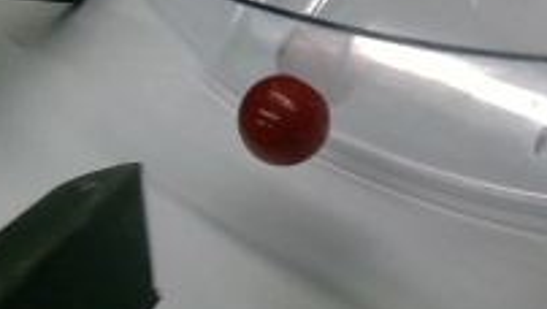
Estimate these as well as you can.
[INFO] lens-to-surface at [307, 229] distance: 14.0 cm
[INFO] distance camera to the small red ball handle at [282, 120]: 11.0 cm
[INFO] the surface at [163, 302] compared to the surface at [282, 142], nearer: the surface at [282, 142]
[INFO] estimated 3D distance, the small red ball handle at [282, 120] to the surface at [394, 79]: 5.6 cm
